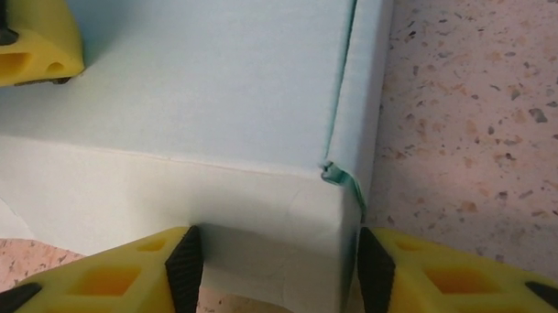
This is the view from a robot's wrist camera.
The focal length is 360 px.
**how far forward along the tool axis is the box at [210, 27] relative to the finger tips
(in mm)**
29 millimetres

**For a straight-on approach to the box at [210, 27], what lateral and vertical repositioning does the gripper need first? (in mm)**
Left 19 millimetres, up 50 millimetres

